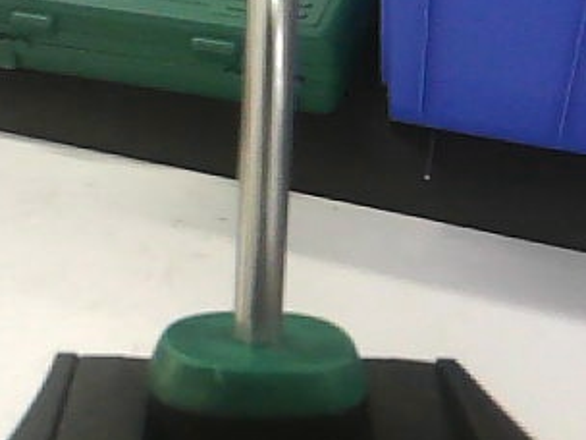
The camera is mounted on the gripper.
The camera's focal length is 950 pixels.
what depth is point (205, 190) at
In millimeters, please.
738 millimeters
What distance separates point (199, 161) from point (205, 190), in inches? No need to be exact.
1 inch
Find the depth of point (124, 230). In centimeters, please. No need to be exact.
71 centimeters
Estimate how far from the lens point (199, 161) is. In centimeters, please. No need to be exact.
75 centimeters
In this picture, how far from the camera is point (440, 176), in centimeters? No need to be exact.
70 centimeters
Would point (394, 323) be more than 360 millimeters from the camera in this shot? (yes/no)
yes
